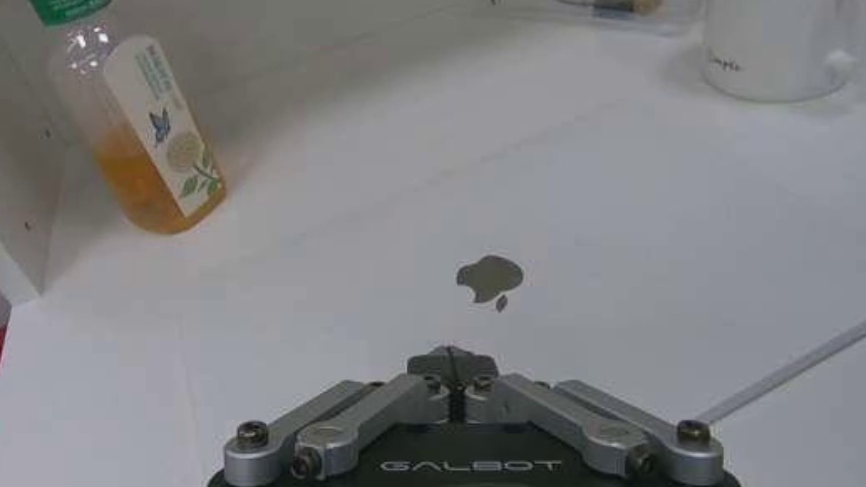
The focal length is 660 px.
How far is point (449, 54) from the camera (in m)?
0.58
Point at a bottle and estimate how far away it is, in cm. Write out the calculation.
Location: (114, 79)
Edge pixels: (58, 89), (156, 40)
Span in pixels = √((156 − 58)² + (89 − 40)²) = 110 px
Real span ≈ 6.3 cm
Depth = focal length × real span ÷ span in pixels = 660 × 6.3 ÷ 110 = 37.8 cm
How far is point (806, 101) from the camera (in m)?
0.41
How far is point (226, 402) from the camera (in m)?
0.30
